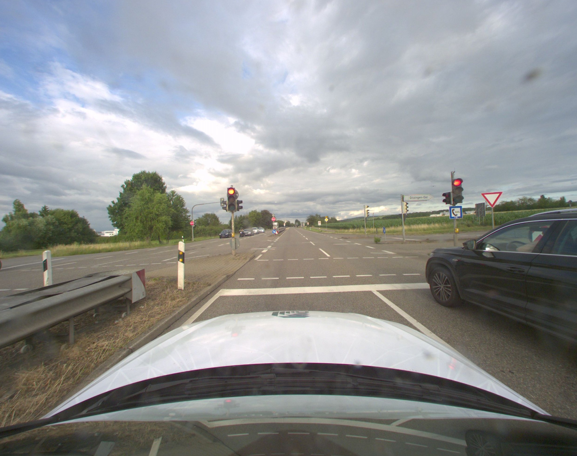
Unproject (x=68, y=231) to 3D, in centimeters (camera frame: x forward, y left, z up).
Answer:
(7799, 7627, -129)

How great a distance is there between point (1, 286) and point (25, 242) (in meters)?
88.8

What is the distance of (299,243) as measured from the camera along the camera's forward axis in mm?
20644

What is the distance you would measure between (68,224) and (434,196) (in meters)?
107

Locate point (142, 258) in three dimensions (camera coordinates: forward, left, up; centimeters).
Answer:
(1433, 927, -192)

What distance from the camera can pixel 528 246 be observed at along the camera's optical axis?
2.80 meters

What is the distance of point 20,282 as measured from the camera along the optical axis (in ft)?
27.2

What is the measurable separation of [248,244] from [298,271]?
14154 mm

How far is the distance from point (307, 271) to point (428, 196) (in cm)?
1565

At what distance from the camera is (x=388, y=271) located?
24.0ft

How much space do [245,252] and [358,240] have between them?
43.0 feet

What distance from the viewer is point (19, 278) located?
9.52m

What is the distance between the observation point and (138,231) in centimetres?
3225

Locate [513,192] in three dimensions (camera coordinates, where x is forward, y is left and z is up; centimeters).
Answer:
(1035, -1027, 157)

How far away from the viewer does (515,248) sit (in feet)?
9.73

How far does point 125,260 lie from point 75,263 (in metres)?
3.56

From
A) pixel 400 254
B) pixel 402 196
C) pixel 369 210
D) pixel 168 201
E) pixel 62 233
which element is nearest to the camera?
pixel 400 254

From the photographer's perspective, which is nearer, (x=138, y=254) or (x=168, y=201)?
(x=138, y=254)

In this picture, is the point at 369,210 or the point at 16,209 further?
the point at 16,209

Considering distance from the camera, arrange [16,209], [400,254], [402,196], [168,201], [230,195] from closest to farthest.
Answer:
[230,195], [400,254], [402,196], [168,201], [16,209]

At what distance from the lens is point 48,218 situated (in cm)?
7241

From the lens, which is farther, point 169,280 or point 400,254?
point 400,254

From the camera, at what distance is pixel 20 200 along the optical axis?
68.7 metres
